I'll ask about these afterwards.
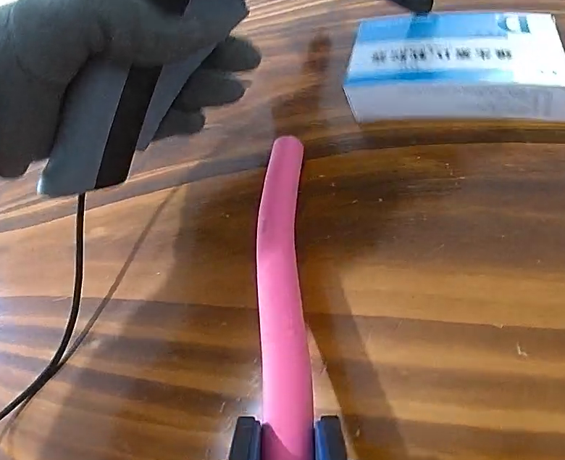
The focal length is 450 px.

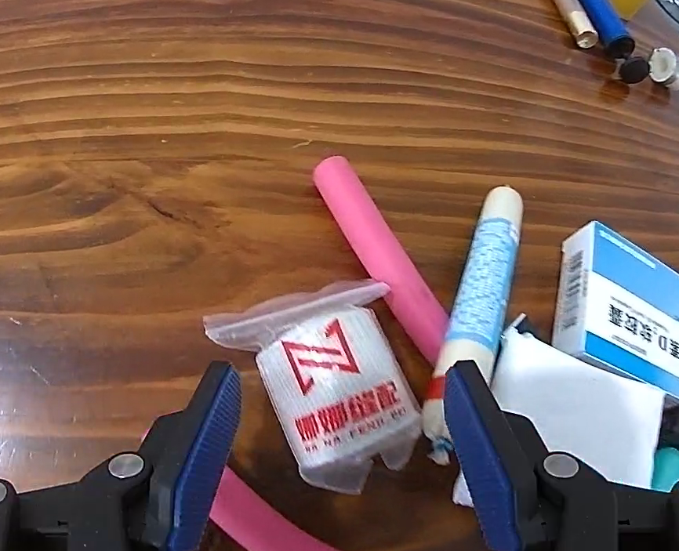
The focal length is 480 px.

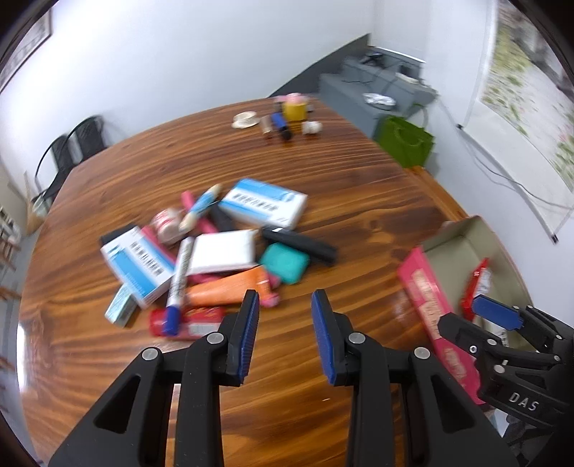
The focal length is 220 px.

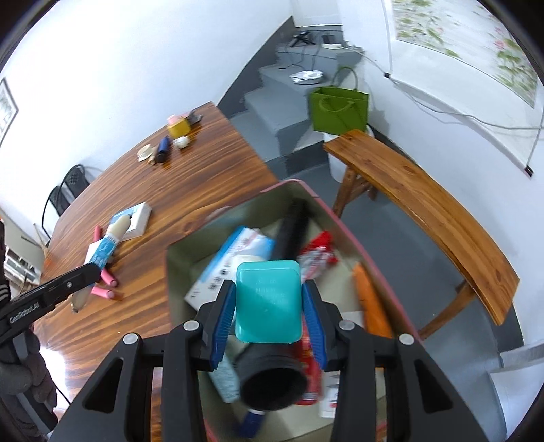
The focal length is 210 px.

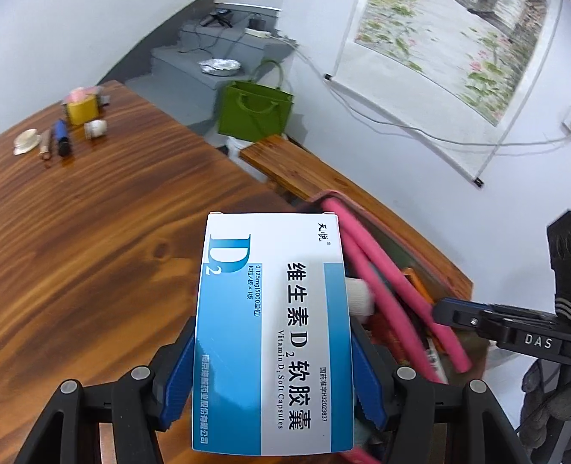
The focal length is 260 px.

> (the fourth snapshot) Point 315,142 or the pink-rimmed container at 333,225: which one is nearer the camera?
the pink-rimmed container at 333,225
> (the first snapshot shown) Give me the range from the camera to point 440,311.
15.6 centimetres
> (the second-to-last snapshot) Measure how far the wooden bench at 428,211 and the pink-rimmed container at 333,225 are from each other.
57.1 centimetres
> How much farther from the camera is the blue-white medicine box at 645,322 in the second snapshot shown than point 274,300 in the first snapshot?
2.8 centimetres
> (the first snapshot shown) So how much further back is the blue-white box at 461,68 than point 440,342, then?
4.1 centimetres
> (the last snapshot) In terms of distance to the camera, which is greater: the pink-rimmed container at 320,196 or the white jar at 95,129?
the white jar
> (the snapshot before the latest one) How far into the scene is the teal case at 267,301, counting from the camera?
11.6 centimetres
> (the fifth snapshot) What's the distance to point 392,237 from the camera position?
25.1 centimetres
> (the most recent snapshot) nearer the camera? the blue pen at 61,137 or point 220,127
the blue pen at 61,137
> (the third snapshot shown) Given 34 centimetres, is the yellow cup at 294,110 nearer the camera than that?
no
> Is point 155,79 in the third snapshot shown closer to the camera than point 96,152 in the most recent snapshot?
no
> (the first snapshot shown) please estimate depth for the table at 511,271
15.3 centimetres
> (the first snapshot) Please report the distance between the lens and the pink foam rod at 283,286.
15.5 centimetres
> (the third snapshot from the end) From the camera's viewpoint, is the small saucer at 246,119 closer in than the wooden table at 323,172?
no
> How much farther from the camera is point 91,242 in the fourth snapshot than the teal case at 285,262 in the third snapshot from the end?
13.4 centimetres
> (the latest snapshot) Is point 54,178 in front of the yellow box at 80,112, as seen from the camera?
yes
